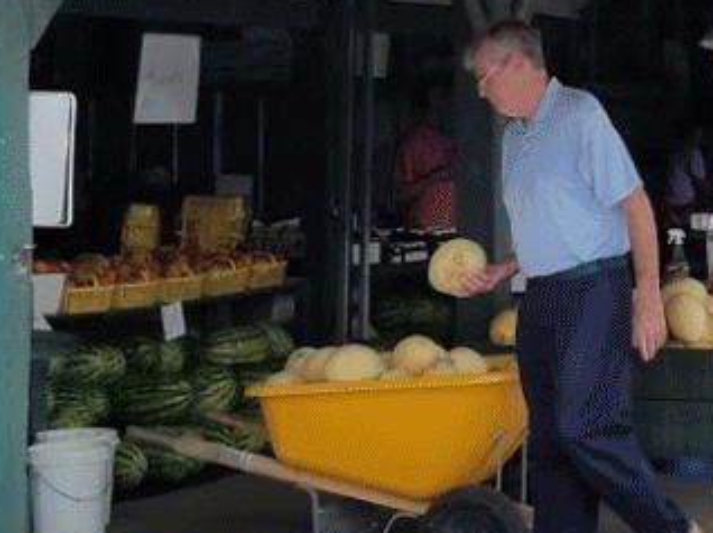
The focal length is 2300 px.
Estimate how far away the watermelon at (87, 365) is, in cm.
1034.4
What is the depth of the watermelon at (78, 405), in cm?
1021.1
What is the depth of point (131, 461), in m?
10.086
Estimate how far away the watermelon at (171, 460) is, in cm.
1029.7
